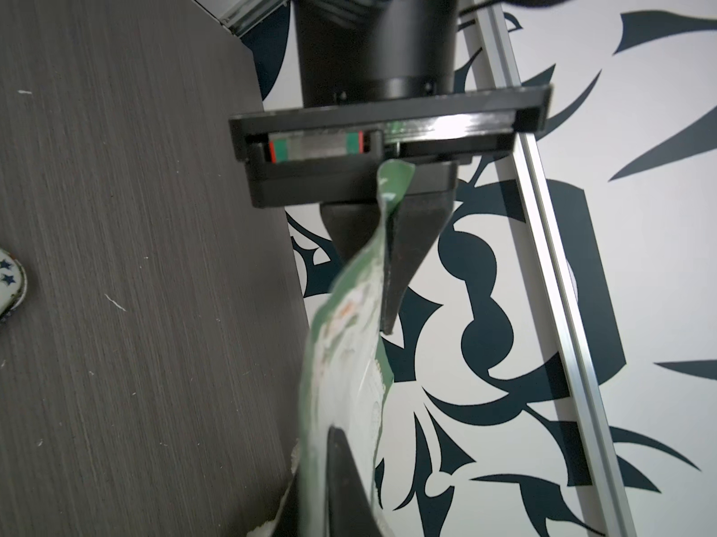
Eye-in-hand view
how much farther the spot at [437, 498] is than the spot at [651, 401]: 10.8 centimeters.
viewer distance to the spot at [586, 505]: 46.3 centimeters.
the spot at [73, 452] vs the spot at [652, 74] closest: The spot at [73, 452].
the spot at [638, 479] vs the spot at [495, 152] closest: The spot at [495, 152].
